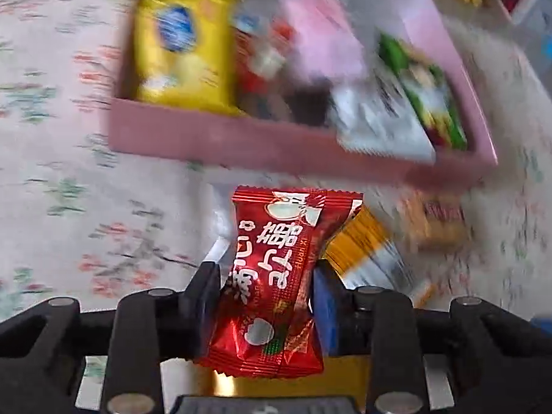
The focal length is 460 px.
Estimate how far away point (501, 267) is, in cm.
28.6
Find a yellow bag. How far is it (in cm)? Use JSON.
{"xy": [184, 48], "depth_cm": 23.2}
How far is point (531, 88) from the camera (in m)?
0.432
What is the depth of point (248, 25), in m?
0.294
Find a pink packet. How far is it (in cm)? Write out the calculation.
Pixel: (322, 38)
Edges: (290, 43), (354, 30)
Span in the image = √((354 − 290)² + (43 − 30)²) = 65 px
Real span ≈ 3.8 cm
Distance = focal length × real span ÷ span in the image = 460 × 3.8 ÷ 65 = 26.9 cm
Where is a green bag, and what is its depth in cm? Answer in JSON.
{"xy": [426, 90], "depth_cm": 28.9}
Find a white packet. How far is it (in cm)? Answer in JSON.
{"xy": [379, 124], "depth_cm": 25.1}
